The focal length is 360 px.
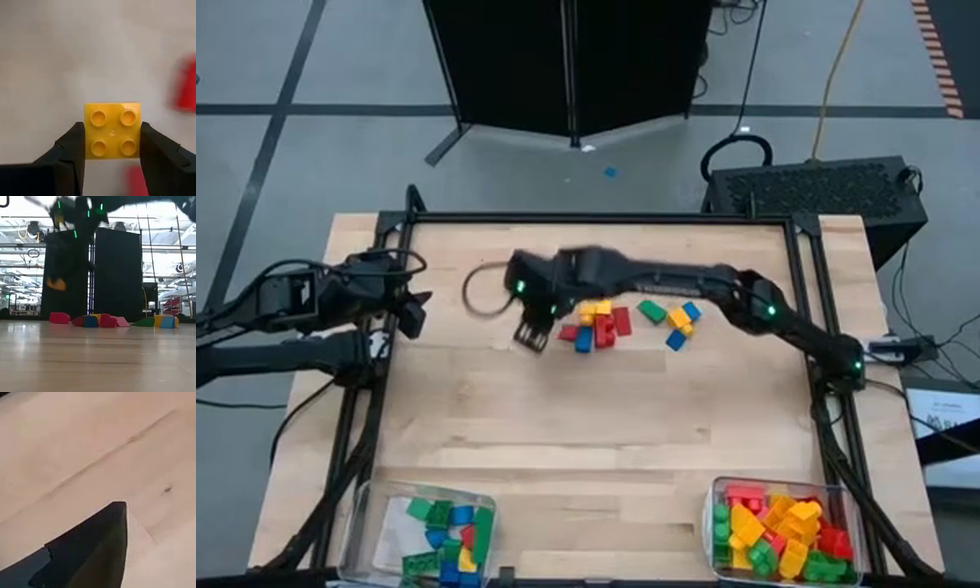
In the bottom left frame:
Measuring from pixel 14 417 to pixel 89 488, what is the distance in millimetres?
107

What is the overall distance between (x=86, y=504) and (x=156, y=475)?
0.212 ft

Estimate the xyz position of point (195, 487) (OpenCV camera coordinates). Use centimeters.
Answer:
(8.4, -0.1, 30.3)

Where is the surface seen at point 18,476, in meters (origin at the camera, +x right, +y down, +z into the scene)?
(-0.068, -0.012, 0.338)

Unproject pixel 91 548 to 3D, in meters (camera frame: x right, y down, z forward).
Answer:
(-0.001, 0.012, 0.078)

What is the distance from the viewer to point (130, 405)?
1.135ft

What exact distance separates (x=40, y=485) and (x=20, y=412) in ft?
0.269

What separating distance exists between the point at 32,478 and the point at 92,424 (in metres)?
0.073

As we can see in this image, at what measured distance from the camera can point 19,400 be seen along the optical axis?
37.0cm

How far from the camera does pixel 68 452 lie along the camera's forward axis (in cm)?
33.8

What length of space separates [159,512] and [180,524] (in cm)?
2.0

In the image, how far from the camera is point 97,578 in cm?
8.0

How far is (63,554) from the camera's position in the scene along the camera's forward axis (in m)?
0.076

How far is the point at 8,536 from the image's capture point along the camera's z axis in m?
0.318

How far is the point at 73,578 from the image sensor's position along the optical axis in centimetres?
6.8

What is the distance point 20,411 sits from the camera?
1.197ft

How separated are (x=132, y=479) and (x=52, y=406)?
0.112m

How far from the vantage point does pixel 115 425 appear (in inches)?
13.41
